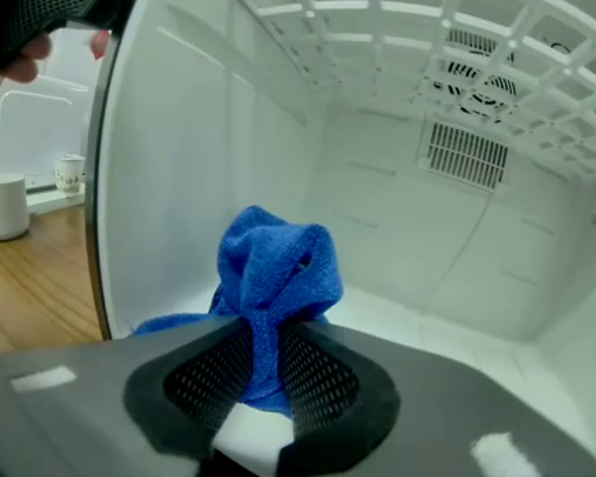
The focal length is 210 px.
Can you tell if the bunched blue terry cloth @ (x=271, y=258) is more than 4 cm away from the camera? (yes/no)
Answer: yes
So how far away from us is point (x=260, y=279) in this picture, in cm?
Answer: About 9.8 cm from the camera.
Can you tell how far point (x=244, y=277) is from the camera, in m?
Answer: Somewhere near 0.101 m.
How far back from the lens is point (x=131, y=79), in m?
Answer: I'd estimate 0.050 m.
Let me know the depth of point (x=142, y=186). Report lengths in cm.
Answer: The depth is 7.4 cm.
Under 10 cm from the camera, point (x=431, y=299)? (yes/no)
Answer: no
